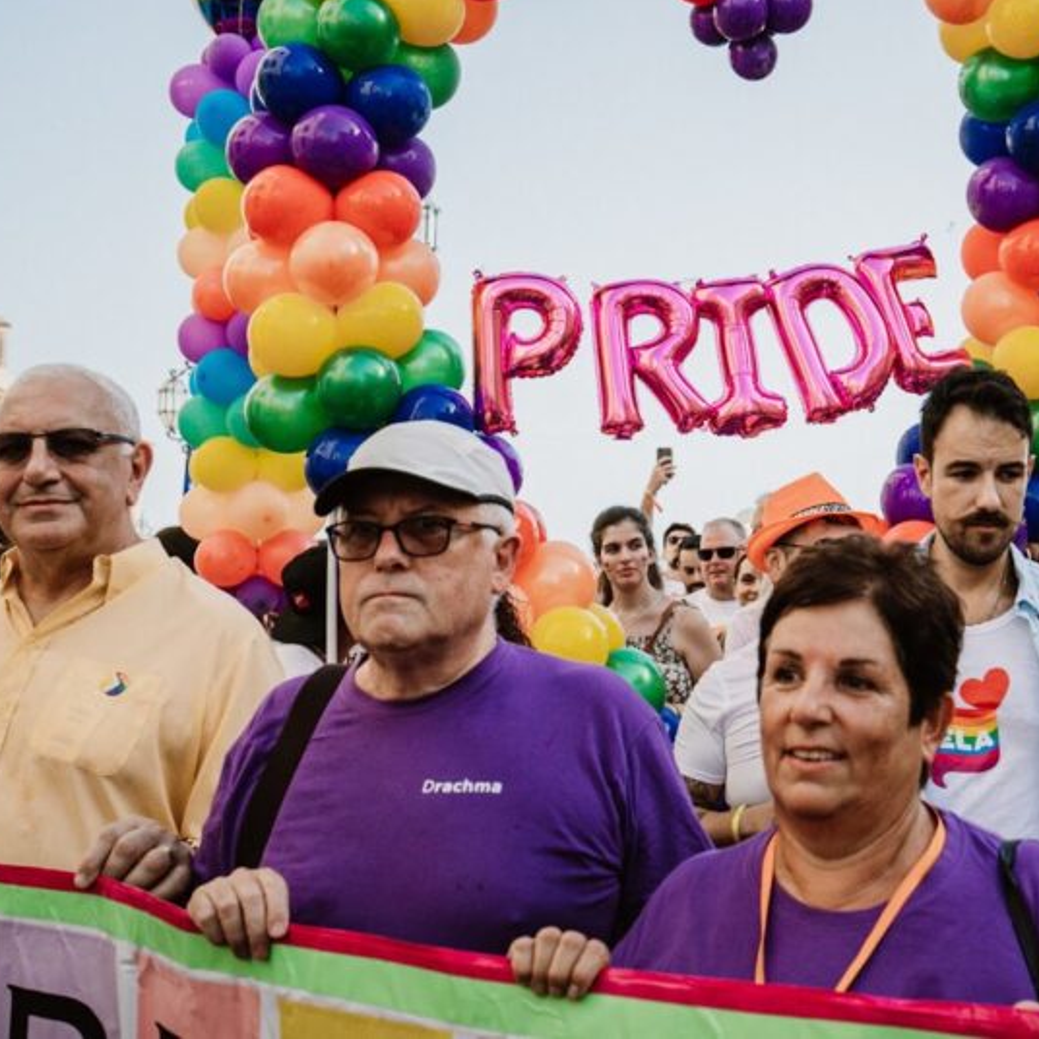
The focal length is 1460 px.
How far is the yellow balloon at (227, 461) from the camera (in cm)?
752.7
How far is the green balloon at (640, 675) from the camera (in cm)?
636.7
